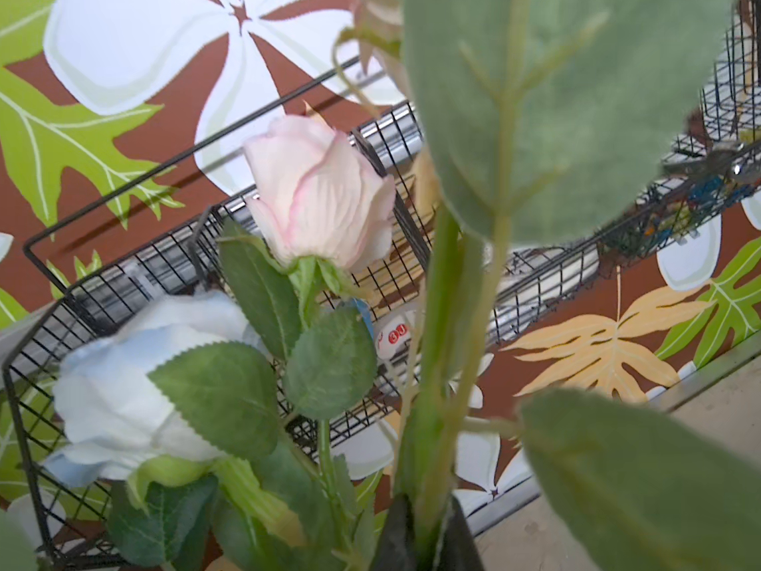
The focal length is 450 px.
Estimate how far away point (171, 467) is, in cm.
14.0
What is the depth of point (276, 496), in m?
0.157
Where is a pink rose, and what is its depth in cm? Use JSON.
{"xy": [322, 203], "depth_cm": 18.0}
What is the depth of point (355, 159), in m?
0.182
